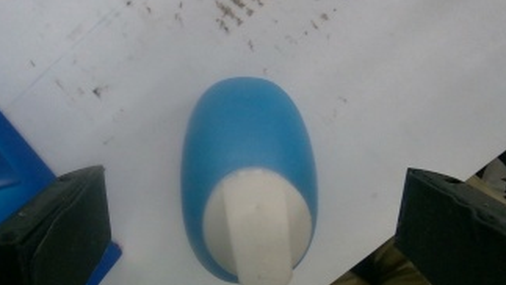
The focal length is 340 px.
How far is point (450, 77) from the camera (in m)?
0.279
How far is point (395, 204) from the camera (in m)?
0.293
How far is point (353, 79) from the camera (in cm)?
28.0
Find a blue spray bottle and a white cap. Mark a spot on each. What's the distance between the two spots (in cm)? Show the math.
Blue spray bottle: pixel (248, 177), depth ≈ 10.1 cm
White cap: pixel (257, 218), depth ≈ 9.5 cm
Difference across the image ≈ 1.1 cm
Depth difference = 10.1 - 9.5 = 0.6 cm
Total distance = sqrt(difference across the image^2 + depth difference^2) = sqrt(1.1^2 + 0.6^2) = 1.3 cm
